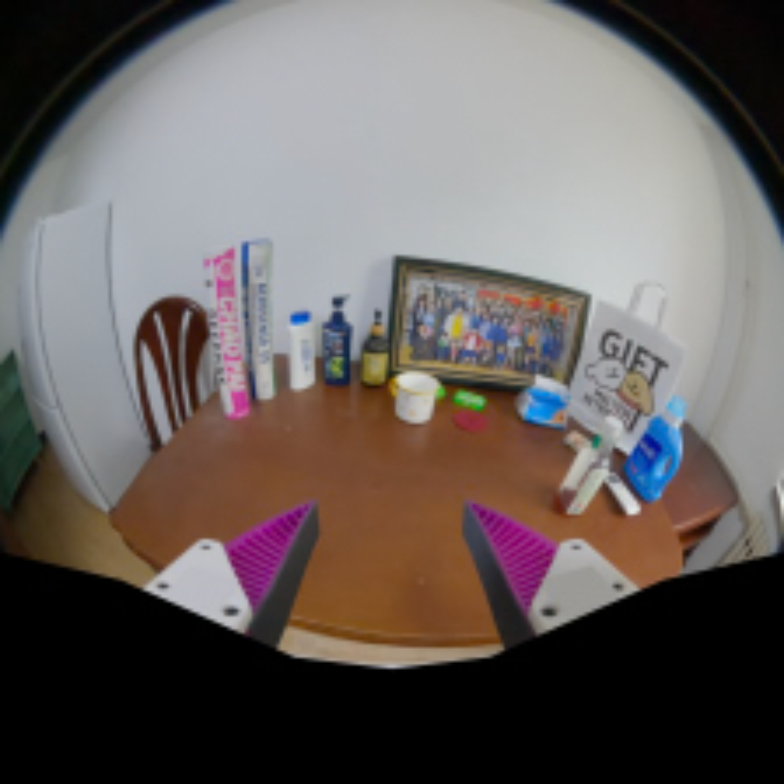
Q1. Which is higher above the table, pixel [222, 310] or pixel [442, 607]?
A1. pixel [222, 310]

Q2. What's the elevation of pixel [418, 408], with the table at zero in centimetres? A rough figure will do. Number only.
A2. 4

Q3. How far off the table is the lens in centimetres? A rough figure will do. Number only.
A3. 42

